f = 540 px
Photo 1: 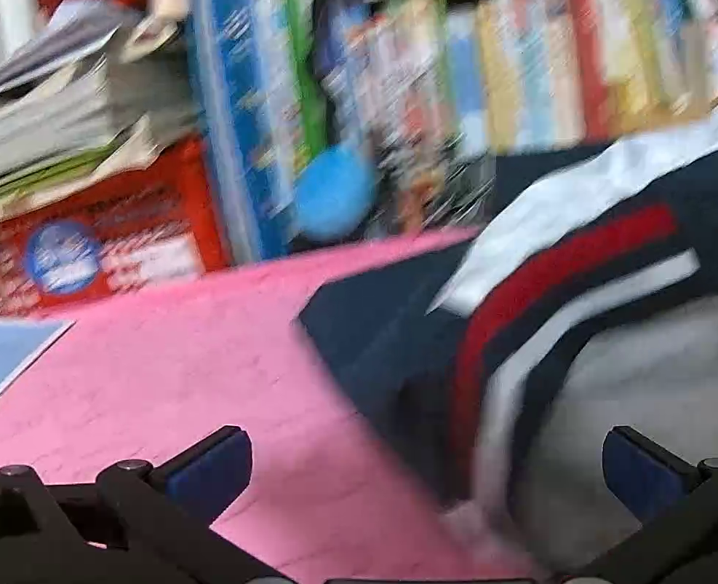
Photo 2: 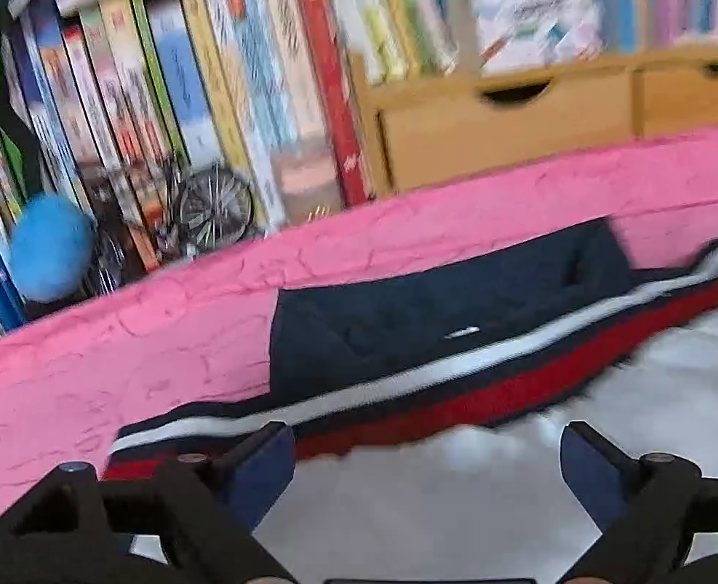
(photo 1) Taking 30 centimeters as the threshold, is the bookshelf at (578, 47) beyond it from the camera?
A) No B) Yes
B
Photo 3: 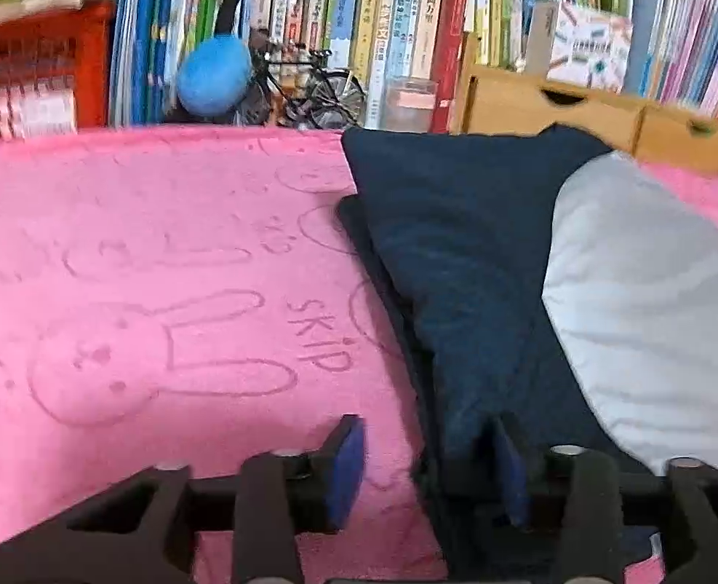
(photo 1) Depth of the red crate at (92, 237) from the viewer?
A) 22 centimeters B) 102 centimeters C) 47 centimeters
C
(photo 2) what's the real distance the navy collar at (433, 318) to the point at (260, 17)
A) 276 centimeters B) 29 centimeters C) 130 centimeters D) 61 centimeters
B
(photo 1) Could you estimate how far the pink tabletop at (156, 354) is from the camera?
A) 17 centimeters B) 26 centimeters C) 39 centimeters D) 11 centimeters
C
